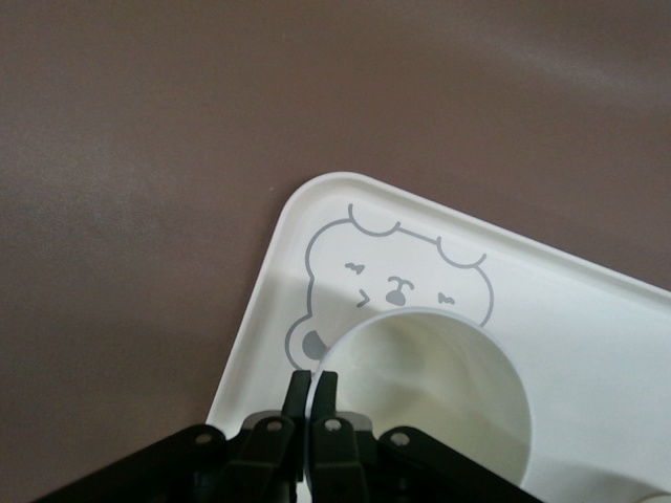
Please tell me the depth of the tray seen at (274, 284) as seen from the camera. Report lengths in millimeters. Digits only.

206

Tell me how far into the scene the surface at (371, 148) sits, measured from the camera. Report lengths in millimeters. Digits only.

216

How far from the tray seen at (274, 284) is the surface at (483, 487), in millimeters? Digits only.

138

How much is the distance from the surface at (371, 148) to the surface at (89, 414), in millimeters? Digits only.

196

